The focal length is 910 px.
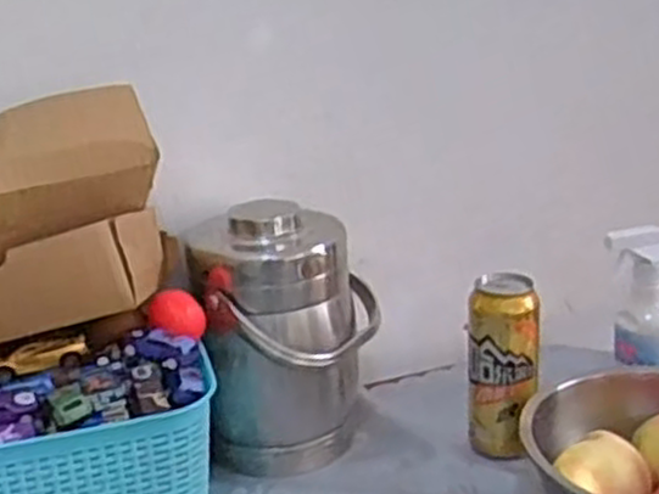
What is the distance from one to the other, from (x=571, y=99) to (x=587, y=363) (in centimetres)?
31.9

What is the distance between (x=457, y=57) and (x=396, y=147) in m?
0.126

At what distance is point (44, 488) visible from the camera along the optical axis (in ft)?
2.238

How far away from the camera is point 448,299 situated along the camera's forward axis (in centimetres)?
105.5

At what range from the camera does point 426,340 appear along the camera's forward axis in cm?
104.5

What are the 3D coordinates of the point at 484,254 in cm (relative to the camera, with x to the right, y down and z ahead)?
(18.2, 0.9, 106.2)

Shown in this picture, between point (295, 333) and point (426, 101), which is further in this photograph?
point (426, 101)

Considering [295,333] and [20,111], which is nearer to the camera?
[20,111]

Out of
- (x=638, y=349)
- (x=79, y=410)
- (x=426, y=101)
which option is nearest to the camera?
(x=79, y=410)

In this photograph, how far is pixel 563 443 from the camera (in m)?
0.763

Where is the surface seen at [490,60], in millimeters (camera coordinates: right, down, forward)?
(186, -216, 1035)

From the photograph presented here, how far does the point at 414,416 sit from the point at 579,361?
0.703 feet

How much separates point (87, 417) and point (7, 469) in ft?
0.211

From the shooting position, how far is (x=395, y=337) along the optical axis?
3.375ft

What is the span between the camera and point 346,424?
90.0 cm

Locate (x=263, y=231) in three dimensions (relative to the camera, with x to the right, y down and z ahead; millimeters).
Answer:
(-59, -14, 824)

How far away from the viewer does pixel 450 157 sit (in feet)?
3.400

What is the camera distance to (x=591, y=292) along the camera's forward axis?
1099mm

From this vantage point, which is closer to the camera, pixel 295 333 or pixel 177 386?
pixel 177 386

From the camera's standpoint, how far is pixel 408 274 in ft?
3.385

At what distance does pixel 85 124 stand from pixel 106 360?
19.4 centimetres

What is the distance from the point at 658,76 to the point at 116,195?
0.712 m

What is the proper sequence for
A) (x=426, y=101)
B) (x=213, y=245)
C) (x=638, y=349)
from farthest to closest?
1. (x=426, y=101)
2. (x=638, y=349)
3. (x=213, y=245)
